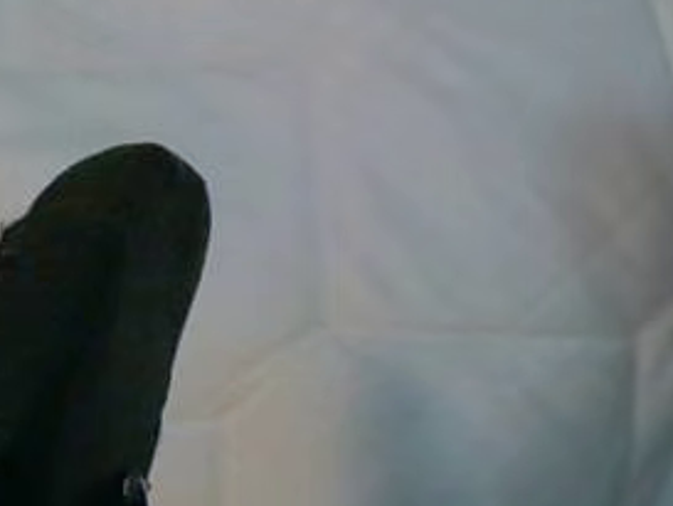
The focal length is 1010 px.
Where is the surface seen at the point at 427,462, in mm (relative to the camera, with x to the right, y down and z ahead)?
(23, 52, 262)

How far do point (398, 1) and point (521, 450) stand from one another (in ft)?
0.453

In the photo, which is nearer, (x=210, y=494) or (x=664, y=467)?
(x=210, y=494)

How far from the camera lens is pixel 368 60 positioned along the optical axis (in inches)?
11.78

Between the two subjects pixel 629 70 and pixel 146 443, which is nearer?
pixel 146 443

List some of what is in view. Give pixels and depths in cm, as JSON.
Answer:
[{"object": "bare white mattress", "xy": [385, 23], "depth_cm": 30.5}]

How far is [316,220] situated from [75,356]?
210 millimetres

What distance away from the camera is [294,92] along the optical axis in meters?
0.295

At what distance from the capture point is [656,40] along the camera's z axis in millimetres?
311

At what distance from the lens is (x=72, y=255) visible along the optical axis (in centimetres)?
8.0

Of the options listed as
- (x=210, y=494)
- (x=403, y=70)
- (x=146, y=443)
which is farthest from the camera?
(x=403, y=70)

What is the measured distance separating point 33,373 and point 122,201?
0.026 meters

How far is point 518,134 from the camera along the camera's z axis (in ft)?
0.958

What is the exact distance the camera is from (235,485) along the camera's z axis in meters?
0.253

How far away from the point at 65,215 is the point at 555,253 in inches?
8.45

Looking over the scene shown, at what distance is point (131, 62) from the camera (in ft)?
0.993

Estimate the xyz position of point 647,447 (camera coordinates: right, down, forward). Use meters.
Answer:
(0.091, 0.056, 0.300)

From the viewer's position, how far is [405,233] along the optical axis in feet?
0.912
